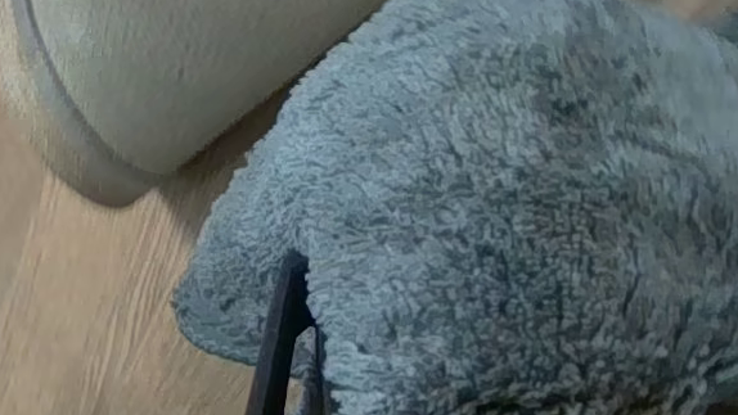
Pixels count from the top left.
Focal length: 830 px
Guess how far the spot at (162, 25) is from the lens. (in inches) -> Around 11.3 inches.
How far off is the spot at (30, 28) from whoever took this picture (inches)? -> Around 11.8 inches.
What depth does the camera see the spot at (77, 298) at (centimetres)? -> Around 47.3 centimetres.
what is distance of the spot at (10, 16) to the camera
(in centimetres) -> Around 30.0 centimetres.
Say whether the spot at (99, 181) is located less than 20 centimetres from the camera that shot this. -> No.
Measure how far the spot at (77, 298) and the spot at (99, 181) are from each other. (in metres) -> Around 0.159 metres.
